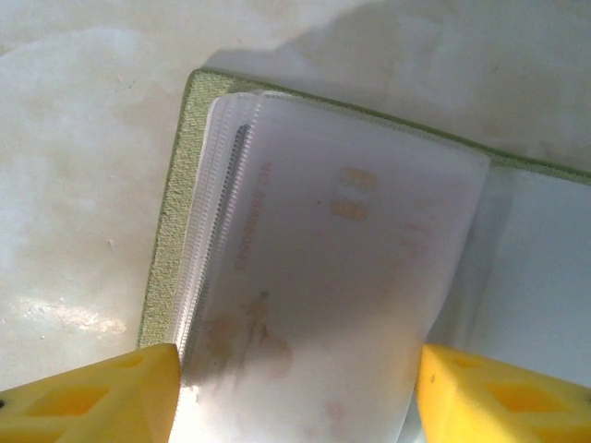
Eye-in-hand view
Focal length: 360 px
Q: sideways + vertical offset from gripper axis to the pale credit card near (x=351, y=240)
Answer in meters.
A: Right by 0.013 m, up by 0.032 m.
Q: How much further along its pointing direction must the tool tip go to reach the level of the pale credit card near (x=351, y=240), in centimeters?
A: 0.7 cm.
